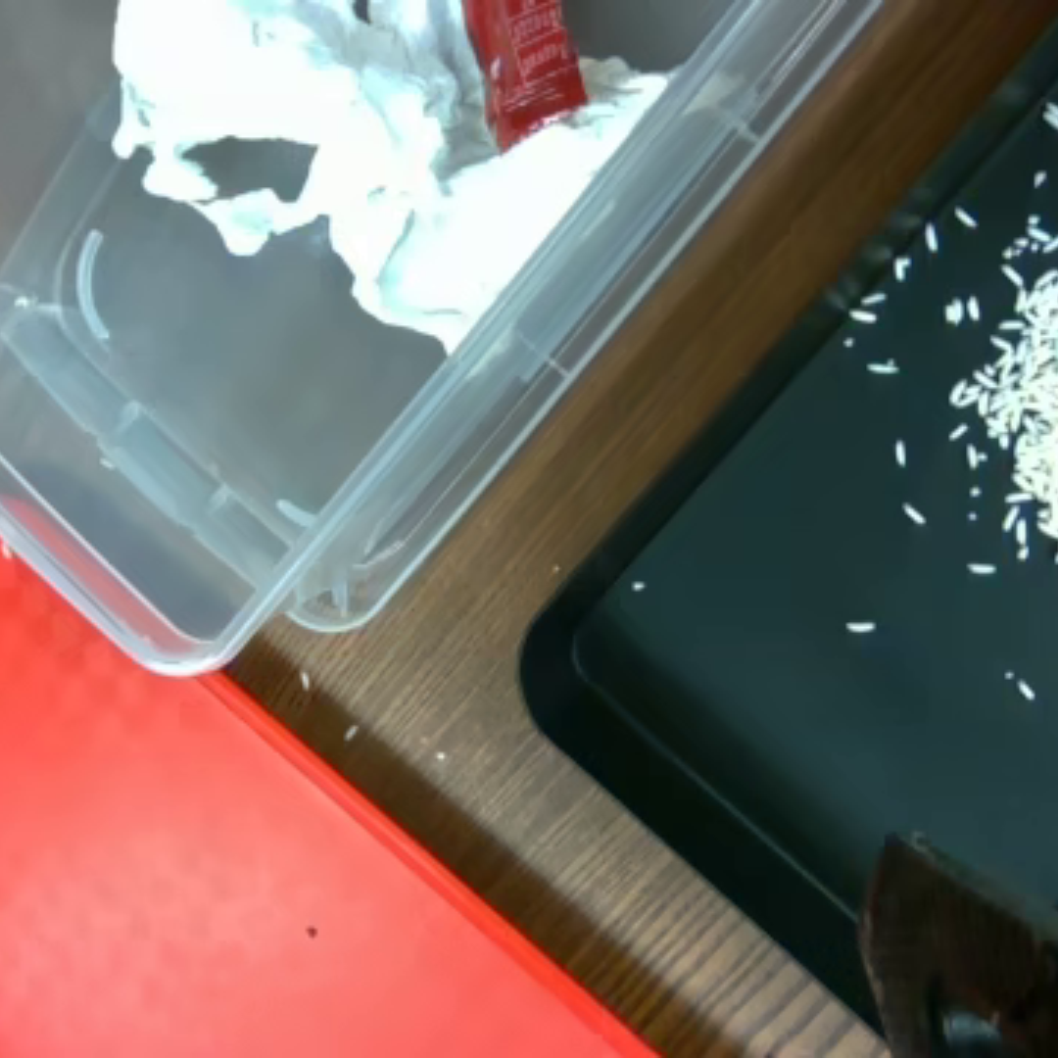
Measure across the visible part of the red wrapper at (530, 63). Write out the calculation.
Physical size ≈ 2.5 cm
Edge pixels: (487, 74), (575, 53)
Apparent size = √((575 - 487)² + (74 - 53)²) = 90 px
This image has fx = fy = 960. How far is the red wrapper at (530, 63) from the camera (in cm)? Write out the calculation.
Distance = focal length × physical size / apparent size = 960 × 2.5 / 90 = 26.7 cm
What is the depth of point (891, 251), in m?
0.262
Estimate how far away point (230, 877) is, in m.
0.340
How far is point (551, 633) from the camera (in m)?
0.296
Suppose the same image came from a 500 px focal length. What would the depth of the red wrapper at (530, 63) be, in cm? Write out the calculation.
Distance = focal length × physical size / apparent size = 500 × 2.5 / 90 = 13.9 cm
